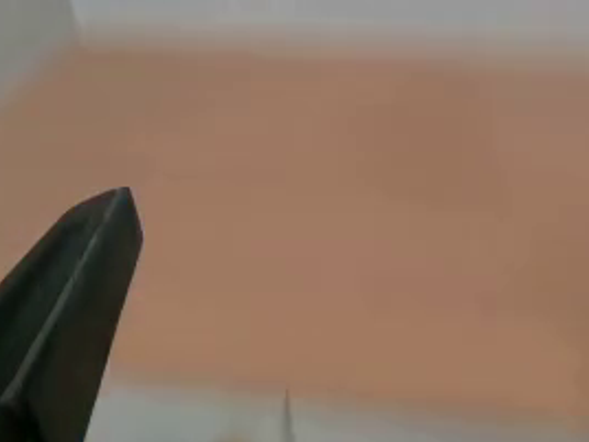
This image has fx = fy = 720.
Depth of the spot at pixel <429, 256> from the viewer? Around 52.4 cm.
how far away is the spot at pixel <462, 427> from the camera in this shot Around 44.9 cm.
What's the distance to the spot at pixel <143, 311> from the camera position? Around 50.0 cm.
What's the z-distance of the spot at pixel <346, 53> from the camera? Around 84.1 cm.
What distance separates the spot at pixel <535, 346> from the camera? Around 44.1 cm.
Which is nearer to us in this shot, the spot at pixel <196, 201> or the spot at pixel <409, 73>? The spot at pixel <196, 201>.
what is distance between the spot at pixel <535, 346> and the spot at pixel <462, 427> Around 7.1 cm.
